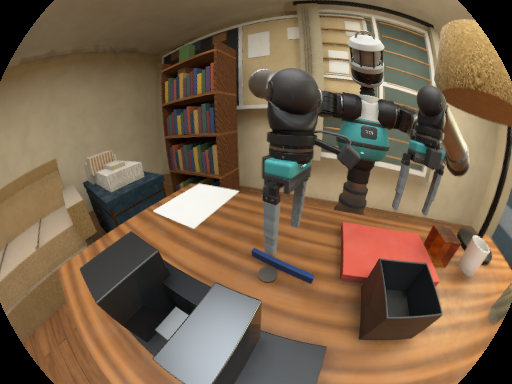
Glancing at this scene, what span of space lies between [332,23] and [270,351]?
2.41 meters

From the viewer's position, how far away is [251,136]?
229.7cm

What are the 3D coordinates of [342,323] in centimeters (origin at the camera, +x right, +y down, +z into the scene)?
(14.9, 22.6, 19.9)

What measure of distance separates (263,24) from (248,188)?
7.782ft

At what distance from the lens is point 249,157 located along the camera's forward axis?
2.44m

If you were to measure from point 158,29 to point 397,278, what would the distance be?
3329 mm

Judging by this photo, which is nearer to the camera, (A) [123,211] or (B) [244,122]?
(A) [123,211]

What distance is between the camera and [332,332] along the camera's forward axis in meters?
0.19

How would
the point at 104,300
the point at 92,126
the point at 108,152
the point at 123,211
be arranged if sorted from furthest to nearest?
the point at 92,126 → the point at 108,152 → the point at 123,211 → the point at 104,300

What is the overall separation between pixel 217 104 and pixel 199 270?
139.9 cm

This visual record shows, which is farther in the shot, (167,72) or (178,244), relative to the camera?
(167,72)

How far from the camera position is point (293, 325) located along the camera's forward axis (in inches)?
8.35

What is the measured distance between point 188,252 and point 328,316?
33.8 cm

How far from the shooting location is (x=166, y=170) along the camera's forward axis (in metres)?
3.38

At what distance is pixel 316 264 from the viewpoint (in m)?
0.34

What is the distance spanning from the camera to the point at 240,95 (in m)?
1.84

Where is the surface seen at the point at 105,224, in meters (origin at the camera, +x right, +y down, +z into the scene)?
(-1.579, 0.341, 1.240)

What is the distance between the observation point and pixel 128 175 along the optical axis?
3.691ft

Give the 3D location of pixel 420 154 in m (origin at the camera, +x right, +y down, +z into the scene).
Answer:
(0.311, -0.071, 0.203)

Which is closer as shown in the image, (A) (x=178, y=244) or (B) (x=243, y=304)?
(B) (x=243, y=304)

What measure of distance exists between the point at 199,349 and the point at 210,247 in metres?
0.32

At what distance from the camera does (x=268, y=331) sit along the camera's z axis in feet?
0.67

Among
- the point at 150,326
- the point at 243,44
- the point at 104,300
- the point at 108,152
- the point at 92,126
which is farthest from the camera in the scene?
the point at 92,126
